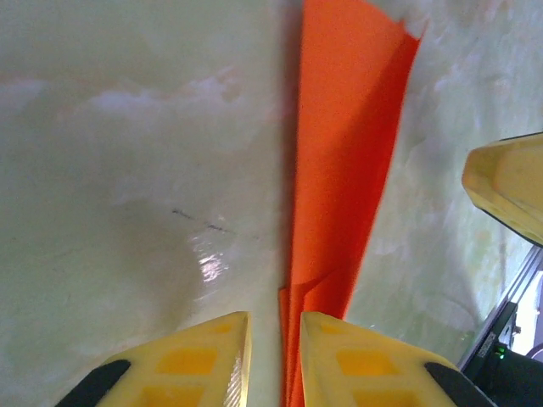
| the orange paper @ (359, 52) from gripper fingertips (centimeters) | 10.3 |
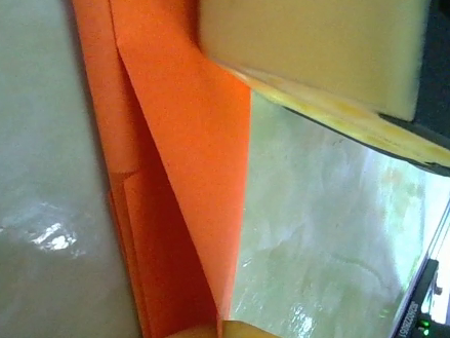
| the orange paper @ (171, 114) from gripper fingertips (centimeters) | 5.0 |
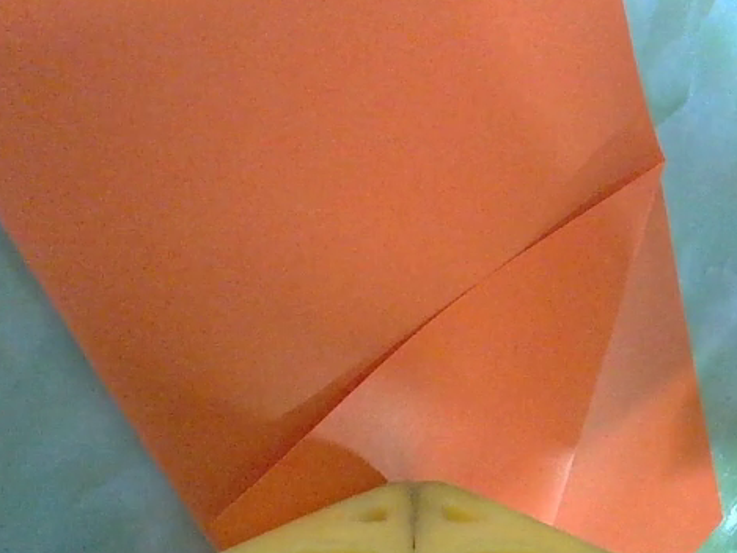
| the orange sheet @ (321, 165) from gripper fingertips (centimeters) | 4.9 |
